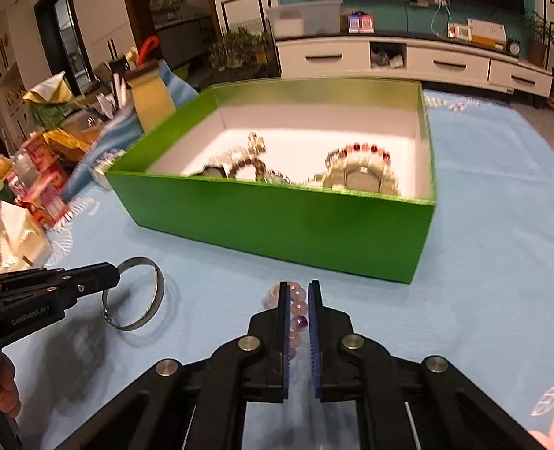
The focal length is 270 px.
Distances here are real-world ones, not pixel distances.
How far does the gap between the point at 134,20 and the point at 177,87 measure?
7.709ft

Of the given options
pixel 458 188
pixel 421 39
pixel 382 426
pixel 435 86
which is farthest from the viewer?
pixel 435 86

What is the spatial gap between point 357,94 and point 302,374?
0.281 m

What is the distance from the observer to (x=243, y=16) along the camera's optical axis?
1.599 meters

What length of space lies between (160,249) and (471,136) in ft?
1.284

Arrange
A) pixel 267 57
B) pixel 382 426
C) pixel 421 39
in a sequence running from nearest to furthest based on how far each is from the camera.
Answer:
pixel 382 426 < pixel 421 39 < pixel 267 57

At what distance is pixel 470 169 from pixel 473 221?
8.5 cm

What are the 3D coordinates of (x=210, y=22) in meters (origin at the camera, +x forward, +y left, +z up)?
(2.955, 1.012, 2.827)

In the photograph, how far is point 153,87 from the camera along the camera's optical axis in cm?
37.5

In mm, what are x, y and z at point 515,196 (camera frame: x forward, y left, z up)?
(192, -237, 28)

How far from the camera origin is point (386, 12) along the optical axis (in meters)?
1.358

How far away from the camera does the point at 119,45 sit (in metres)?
1.915

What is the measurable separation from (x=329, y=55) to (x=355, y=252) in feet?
5.645

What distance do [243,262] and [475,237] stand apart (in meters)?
0.189

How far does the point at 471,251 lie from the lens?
6.64 inches

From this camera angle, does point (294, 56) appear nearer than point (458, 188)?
No

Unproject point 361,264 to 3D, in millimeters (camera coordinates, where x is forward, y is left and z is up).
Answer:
(168, -54, -26)

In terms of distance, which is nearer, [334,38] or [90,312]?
[90,312]

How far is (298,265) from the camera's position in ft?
0.643

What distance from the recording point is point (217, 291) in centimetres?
19.4

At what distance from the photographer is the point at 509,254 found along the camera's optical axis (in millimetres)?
156

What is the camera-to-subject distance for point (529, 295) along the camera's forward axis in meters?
0.128

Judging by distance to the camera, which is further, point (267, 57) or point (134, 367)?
point (267, 57)
